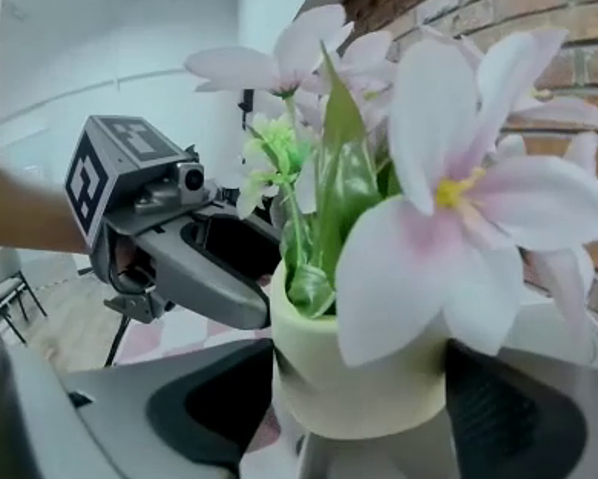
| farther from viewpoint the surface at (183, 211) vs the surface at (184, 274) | surface at (183, 211) |
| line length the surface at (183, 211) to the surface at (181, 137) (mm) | 2858 |
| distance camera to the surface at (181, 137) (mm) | 2480 |
